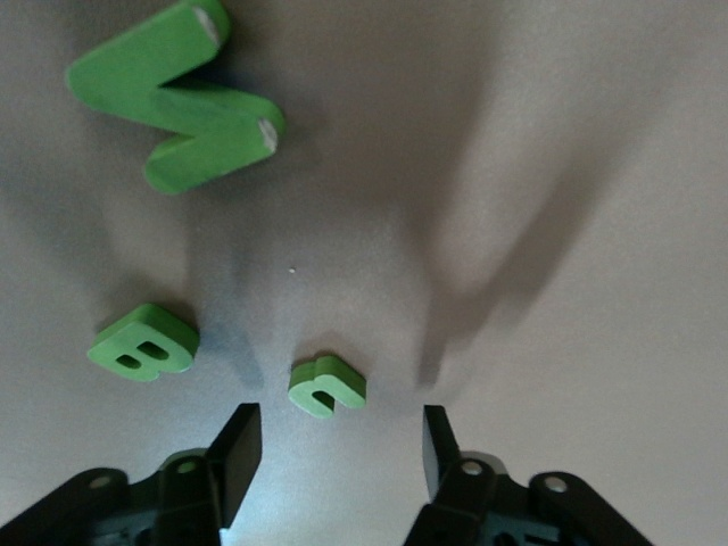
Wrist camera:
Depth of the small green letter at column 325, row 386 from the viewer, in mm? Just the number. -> 148
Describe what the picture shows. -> Three green letter-shaped pieces lie on a plain greyish surface with shadows across it, and the two black jaws of a gripper reach in from the bottom edge.
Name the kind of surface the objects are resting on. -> A plain greyish surface
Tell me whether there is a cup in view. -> No, there is no cup in view.
